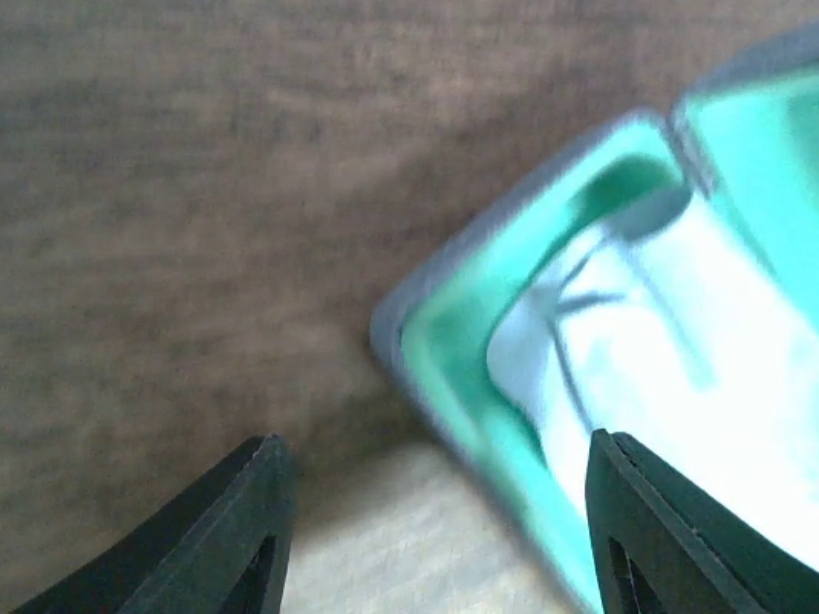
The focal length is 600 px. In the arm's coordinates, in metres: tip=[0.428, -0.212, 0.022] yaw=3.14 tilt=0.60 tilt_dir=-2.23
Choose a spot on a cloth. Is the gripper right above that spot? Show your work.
Cloth: at (652, 331)
Spot straight below the gripper: (411, 447)
Error right in the image ≈ 0.043 m
Error up in the image ≈ 0.020 m
Image right, in the arm's axes = (cos(yaw), sin(yaw)) = (cos(3.14), sin(3.14)) = (-1.000, 0.002)
Image up, in the arm's axes = (-sin(yaw), cos(yaw)) = (-0.002, -1.000)
Move = error right · image right + error up · image up = 0.043 · (-1.000, 0.002) + 0.020 · (-0.002, -1.000) = (-0.043, -0.020) m
Target = tip + move = (0.428, -0.212) + (-0.043, -0.020) = (0.385, -0.232) m
Distance to move = √((-0.043)² + (-0.020)²) = 0.047 m
Lined up (within 0.02 m)? 0.047 ≥ 0.02, so no
